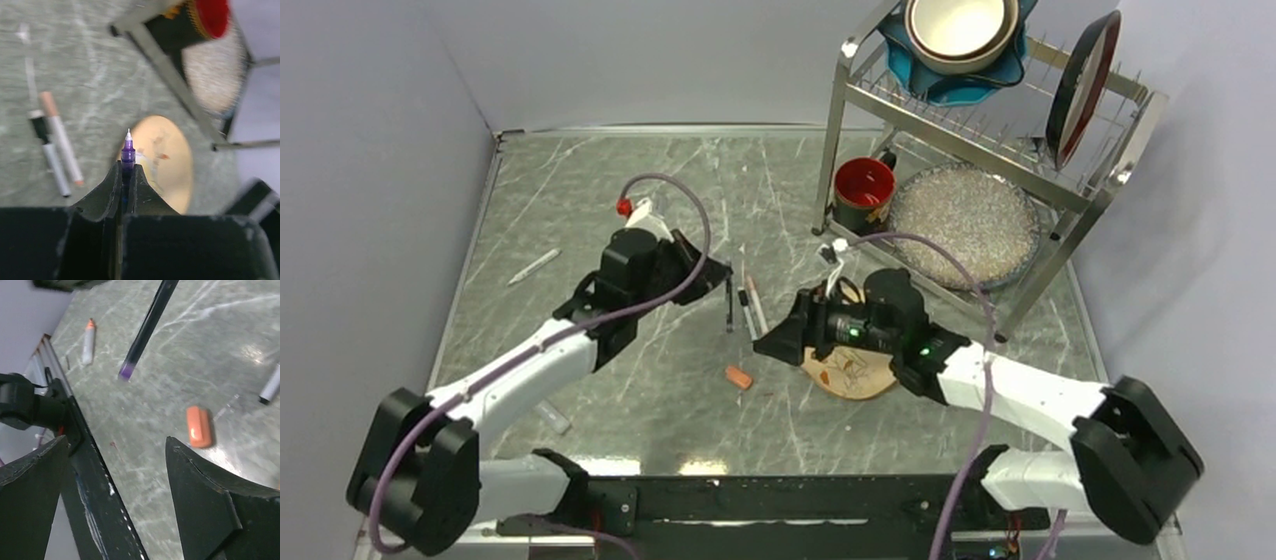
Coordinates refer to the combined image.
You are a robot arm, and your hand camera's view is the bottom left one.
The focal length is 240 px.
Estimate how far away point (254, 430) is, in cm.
23.7
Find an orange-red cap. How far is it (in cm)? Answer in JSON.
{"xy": [198, 427], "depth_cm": 26.2}
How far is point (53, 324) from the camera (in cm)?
66.4
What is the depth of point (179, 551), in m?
0.265
